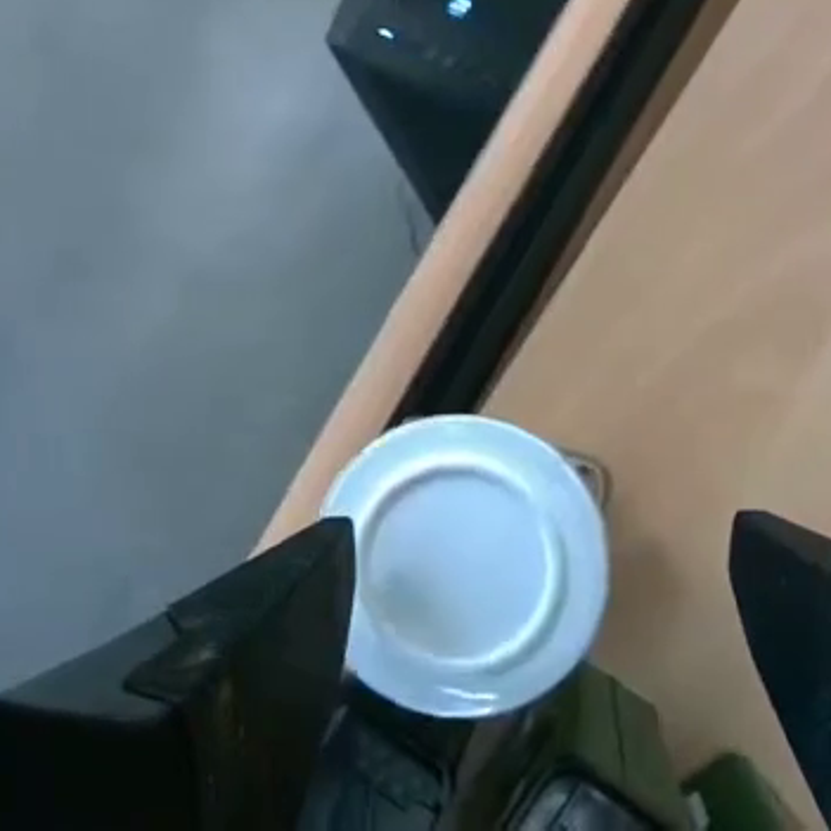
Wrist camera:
Query: distance camera the white-lidded jar at (469,567)
Result: 4.4 inches.
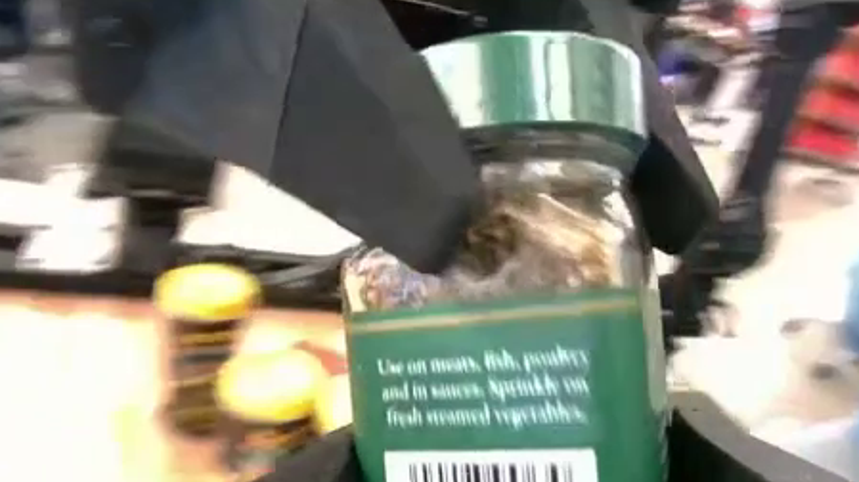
Query: distance camera the lid at (540,83)
Result: 3.1 inches.
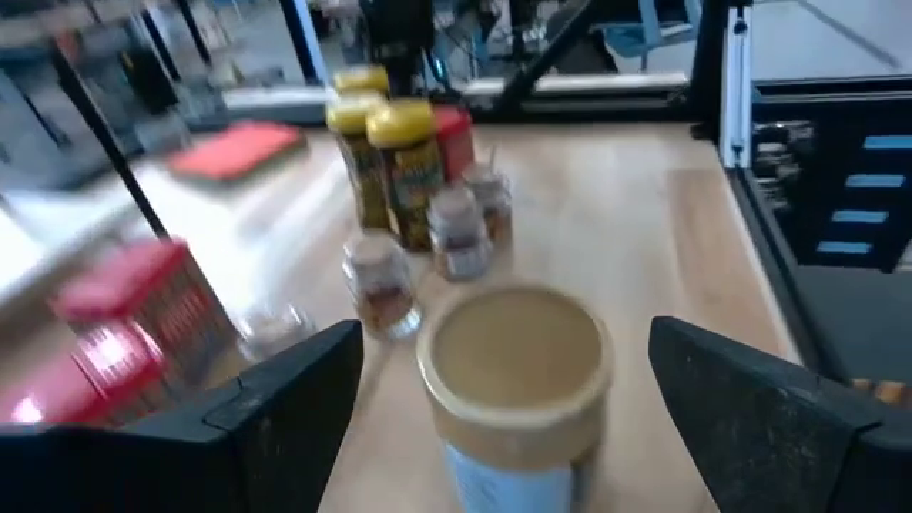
Query: distance camera the tan-lidded spice jar
Result: 5.3 inches.
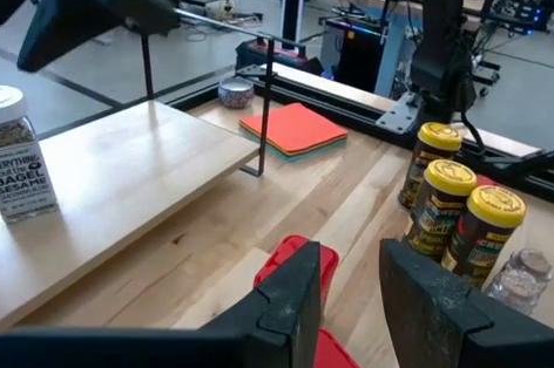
Query: distance camera the board at (134,178)
Result: 15.8 inches.
